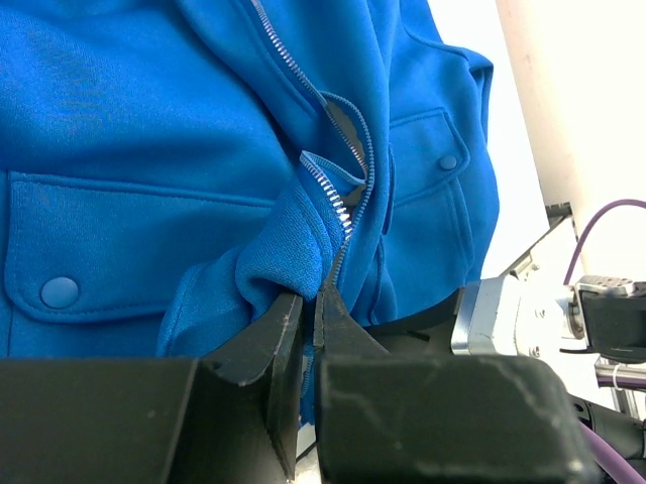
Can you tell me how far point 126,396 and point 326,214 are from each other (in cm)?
11.0

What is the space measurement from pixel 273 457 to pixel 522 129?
0.73 meters

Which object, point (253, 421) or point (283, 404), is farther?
point (283, 404)

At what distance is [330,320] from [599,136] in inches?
30.93

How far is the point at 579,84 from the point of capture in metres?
0.68

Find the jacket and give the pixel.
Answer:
(152,121)

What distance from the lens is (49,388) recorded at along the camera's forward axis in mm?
33

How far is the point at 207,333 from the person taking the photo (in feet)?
0.43

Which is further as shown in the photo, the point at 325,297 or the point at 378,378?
the point at 325,297

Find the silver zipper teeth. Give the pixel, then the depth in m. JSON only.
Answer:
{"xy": [333, 202], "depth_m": 0.141}

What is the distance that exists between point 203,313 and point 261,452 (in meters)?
0.07

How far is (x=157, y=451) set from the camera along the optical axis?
32mm

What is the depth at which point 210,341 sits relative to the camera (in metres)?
0.13

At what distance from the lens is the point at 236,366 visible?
0.07 meters

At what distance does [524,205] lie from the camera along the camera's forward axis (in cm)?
62.8

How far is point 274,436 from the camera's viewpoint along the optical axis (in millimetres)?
76

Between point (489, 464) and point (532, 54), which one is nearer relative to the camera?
point (489, 464)

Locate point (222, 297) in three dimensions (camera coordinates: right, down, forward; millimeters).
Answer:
(-35, 17, 135)

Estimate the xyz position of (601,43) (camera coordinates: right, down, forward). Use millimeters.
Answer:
(453, -335, 641)
